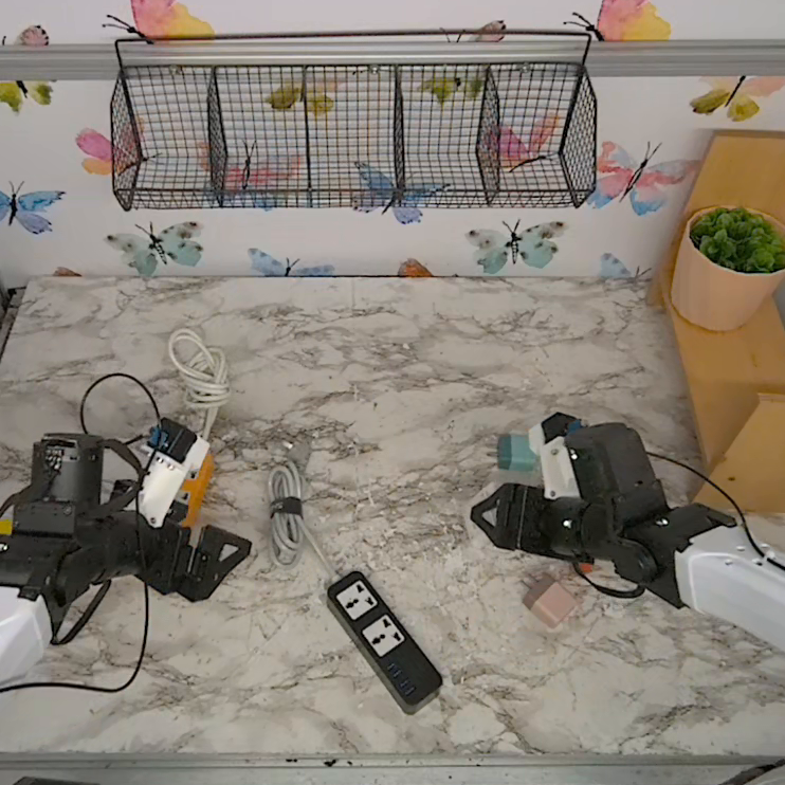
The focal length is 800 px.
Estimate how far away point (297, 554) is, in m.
0.950
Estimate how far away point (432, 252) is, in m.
1.246
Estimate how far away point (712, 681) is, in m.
0.864
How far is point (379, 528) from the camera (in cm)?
98.4
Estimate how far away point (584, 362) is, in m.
1.154
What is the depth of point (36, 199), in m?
1.146
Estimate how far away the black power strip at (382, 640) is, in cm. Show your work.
Edge pixels: (330, 579), (433, 702)
Actual span ≈ 16.9 cm
Span in pixels = √((433 - 330)² + (702 - 579)²) = 160 px
Depth = focal length × actual span / span in pixels = 800 × 16.9 / 160 = 84.5 cm
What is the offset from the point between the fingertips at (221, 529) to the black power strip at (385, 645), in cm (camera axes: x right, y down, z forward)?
16.9, 13.5, 5.1
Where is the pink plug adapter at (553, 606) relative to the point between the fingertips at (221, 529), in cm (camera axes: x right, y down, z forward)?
36.1, 10.4, 8.9
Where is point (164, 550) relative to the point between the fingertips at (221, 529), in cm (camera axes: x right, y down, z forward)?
-3.7, -0.1, -9.9
